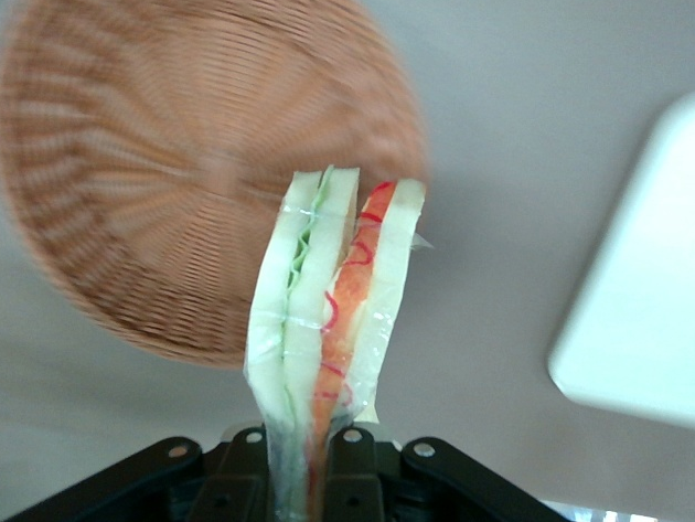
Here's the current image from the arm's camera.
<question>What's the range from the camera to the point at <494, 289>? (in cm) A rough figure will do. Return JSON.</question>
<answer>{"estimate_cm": 37}</answer>
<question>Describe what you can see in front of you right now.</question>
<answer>A wrapped sandwich with pale bread and green and orange-red layers is at my black gripper. Behind it, a round brown woven basket rests on a grey surface. At the right edge there is part of a smooth white object with rounded corners.</answer>
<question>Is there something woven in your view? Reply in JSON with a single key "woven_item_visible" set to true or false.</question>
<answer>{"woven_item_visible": true}</answer>
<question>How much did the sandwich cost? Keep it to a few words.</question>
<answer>Can't tell from the photo.</answer>
